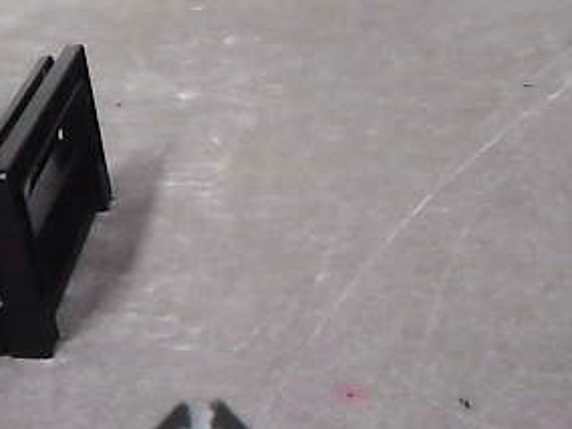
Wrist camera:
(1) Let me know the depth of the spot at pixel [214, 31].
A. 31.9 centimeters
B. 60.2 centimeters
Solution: B.
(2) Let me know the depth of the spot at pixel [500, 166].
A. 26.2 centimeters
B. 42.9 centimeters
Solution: B.
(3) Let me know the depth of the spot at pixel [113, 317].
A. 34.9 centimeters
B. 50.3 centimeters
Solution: A.
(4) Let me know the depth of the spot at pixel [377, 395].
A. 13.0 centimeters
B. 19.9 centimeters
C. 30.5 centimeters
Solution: C.
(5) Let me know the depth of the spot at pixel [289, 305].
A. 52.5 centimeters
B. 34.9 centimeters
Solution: B.
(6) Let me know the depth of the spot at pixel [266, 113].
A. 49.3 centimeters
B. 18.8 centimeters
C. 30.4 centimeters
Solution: A.
